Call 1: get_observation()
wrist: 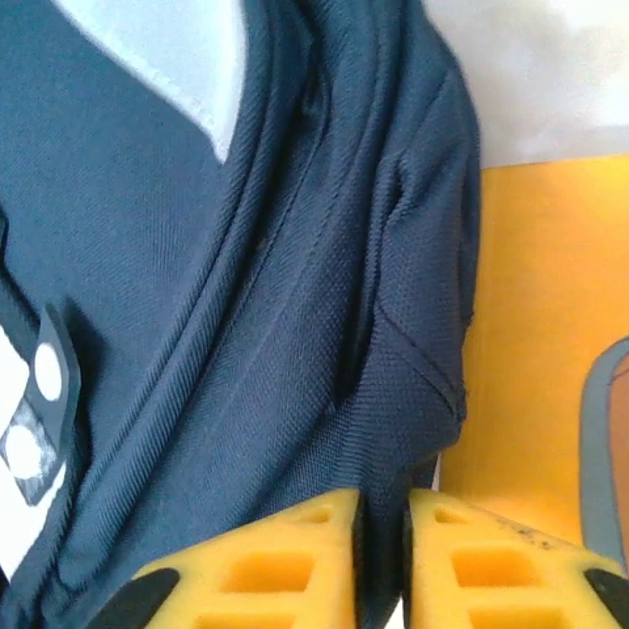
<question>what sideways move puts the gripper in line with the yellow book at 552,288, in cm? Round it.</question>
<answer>3 centimeters right</answer>
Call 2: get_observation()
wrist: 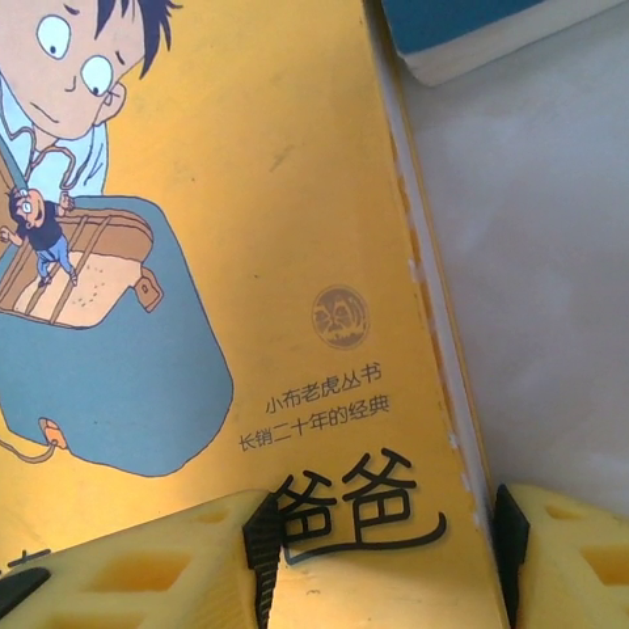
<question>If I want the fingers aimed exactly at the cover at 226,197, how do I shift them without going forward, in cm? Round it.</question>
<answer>3 centimeters left / 5 centimeters up</answer>
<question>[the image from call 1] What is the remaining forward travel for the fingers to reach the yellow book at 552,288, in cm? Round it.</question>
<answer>3 centimeters</answer>
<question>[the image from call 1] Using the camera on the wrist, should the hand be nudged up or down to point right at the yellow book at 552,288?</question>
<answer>up</answer>
